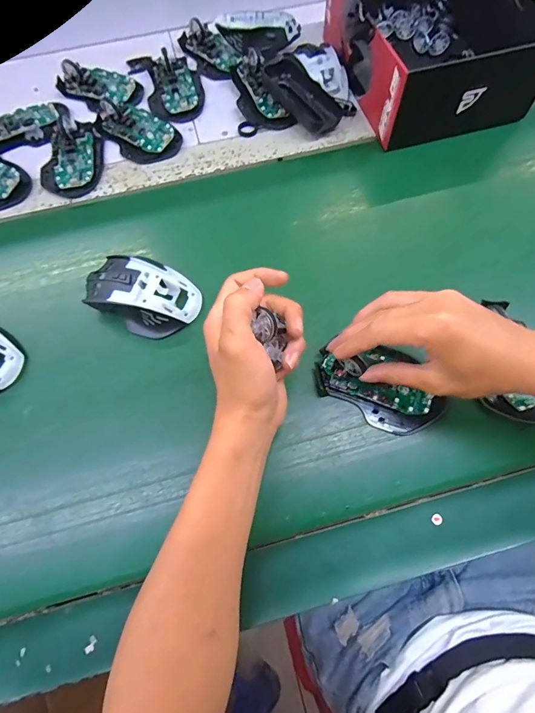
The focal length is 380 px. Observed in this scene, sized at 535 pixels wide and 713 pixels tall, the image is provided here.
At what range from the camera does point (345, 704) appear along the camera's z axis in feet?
1.354

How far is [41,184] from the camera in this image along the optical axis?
45.3 centimetres

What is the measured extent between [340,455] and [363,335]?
0.367 feet

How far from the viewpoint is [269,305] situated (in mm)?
297

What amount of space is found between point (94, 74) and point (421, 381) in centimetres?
57.8

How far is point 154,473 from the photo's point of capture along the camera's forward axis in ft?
1.078

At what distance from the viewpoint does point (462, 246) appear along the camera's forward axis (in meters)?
0.452

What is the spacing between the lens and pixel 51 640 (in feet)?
0.928

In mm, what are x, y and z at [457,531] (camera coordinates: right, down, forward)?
(152, 140, 301)

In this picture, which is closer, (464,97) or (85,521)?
(85,521)

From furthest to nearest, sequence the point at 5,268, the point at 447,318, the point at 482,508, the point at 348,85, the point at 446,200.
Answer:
the point at 348,85 > the point at 446,200 > the point at 5,268 > the point at 482,508 > the point at 447,318

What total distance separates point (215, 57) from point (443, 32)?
314mm

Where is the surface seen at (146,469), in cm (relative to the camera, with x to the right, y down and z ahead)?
(-10.6, 10.0, 33.0)

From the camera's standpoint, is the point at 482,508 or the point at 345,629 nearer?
the point at 482,508

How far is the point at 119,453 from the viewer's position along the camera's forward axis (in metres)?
0.335

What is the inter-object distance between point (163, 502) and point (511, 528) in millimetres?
286

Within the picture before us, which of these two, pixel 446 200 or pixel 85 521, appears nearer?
pixel 85 521

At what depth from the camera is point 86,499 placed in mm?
318

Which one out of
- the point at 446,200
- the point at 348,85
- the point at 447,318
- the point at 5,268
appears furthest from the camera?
the point at 348,85

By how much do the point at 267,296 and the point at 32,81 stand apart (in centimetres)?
53.1

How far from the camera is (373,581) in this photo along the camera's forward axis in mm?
293

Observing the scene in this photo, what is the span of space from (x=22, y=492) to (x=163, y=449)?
0.123 metres

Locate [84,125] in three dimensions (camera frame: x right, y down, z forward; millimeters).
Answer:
(-232, -293, 476)
